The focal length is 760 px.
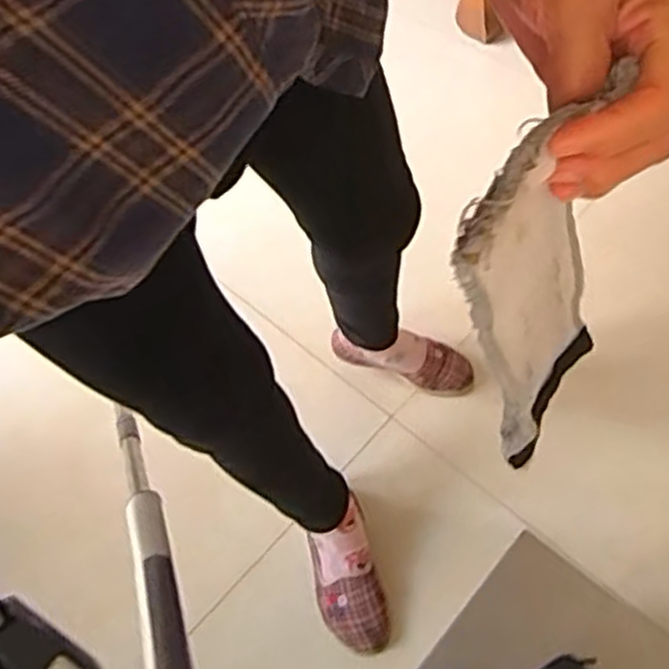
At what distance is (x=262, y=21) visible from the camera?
0.23 m

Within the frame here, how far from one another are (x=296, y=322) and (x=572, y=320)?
2.810 ft

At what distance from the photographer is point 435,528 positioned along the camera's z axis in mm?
1205

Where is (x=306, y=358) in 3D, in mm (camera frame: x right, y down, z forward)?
(-42, 38, 1372)

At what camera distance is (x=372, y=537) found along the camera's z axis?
48.57 inches

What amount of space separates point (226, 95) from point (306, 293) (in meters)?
1.16

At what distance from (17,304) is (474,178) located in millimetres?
1704

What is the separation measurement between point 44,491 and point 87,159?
131.7 cm

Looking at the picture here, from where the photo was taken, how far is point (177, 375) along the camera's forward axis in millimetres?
734

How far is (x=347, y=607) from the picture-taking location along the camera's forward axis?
1123 millimetres

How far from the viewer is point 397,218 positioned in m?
0.85

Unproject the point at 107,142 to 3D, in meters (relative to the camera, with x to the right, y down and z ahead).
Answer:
(-0.064, -0.056, 0.226)

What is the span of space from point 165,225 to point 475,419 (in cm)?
106.7

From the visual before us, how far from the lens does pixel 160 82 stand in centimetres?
22.3

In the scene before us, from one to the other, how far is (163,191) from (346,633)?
98.0 centimetres

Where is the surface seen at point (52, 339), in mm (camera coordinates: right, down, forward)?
(-221, 1, 652)

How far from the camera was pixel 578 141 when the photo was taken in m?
0.27

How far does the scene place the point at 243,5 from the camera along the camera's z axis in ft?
0.73
